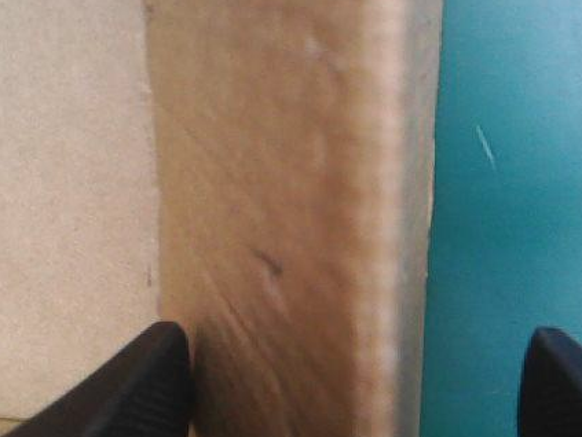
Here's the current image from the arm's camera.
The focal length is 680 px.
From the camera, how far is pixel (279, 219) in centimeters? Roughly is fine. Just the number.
9
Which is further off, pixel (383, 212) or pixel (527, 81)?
pixel (527, 81)
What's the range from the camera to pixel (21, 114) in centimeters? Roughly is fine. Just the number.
18
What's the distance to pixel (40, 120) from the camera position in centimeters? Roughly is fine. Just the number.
18
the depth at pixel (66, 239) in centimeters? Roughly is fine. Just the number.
19
